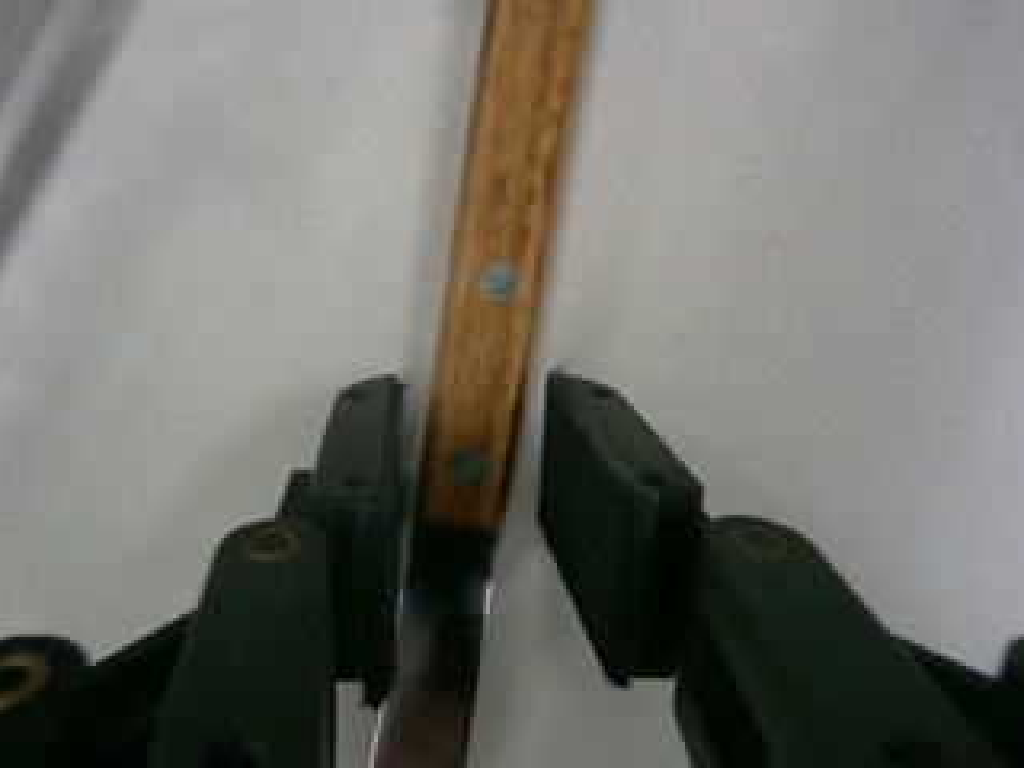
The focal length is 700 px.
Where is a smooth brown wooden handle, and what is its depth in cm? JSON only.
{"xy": [536, 107], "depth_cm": 10.6}
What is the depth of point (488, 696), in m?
0.107
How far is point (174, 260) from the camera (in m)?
0.114
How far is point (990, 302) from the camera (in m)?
0.113
